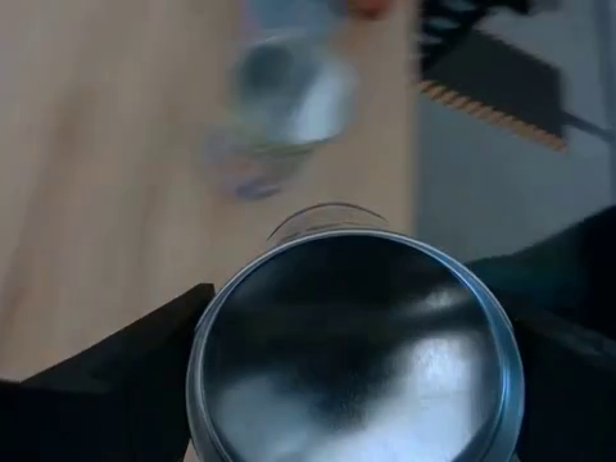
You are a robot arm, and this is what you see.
* **sensor-to-spot at (289, 64) distance:** 23.6cm
* **sensor-to-can at (353, 340) distance:** 8.8cm
* **sensor-to-spot at (359, 367) distance:** 8.7cm
* **sensor-to-spot at (479, 358) distance:** 8.7cm
* **sensor-to-spot at (466, 164) distance:** 173.2cm
* **sensor-to-spot at (359, 198) distance:** 35.7cm
* **camera-to-spot at (558, 71) distance:** 214.8cm
